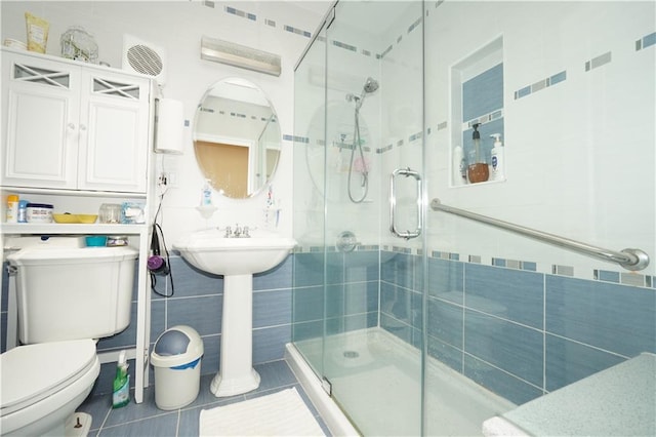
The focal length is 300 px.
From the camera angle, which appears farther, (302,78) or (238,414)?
(302,78)

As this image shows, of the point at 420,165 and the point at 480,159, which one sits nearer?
the point at 420,165

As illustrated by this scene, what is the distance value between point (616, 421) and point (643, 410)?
3.2 inches

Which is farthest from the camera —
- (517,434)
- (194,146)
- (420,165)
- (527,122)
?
(194,146)

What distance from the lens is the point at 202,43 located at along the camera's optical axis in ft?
5.78

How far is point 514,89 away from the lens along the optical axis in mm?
1284

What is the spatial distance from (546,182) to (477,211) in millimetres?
270

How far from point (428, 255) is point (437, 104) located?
0.62 m

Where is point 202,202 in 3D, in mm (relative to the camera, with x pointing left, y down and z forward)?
(737, -93, 1737)

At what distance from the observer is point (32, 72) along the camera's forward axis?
1.28m

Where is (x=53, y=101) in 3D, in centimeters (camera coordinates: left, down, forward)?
(122, -52, 131)

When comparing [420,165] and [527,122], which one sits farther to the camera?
[527,122]

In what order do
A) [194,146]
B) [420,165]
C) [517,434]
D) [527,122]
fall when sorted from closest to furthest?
[517,434] < [420,165] < [527,122] < [194,146]

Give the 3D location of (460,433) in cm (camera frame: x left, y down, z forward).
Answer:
(-49, 80, 110)

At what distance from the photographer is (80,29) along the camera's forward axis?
148 centimetres

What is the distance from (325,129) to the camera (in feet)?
5.39

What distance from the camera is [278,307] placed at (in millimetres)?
1939

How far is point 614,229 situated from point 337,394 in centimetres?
124

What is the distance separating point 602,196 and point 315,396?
4.78ft

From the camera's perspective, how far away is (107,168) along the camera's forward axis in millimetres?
1391

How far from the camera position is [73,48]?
1415mm

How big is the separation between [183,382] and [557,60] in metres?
2.13

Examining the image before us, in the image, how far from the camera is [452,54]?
53.4 inches
